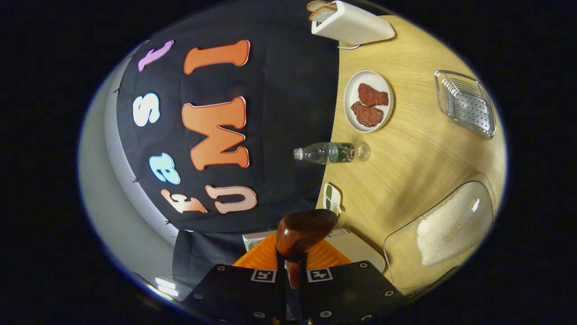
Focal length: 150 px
For this photo, is the point at [269, 162] or the point at [235, 205] closer to the camera?
point at [269, 162]
For this photo, is the point at [218, 95] or the point at [382, 183] closer to the camera?
point at [382, 183]
For this photo, is the point at [360, 103] or the point at [194, 114] closer to the camera?
point at [360, 103]
Check whether the distance from the camera to the point at [188, 165] is below 900 millimeters. Answer yes or no.
Yes.
what is distance between the point at [235, 205] and the point at [218, 95]
Measure in millimetres. Number only.
717
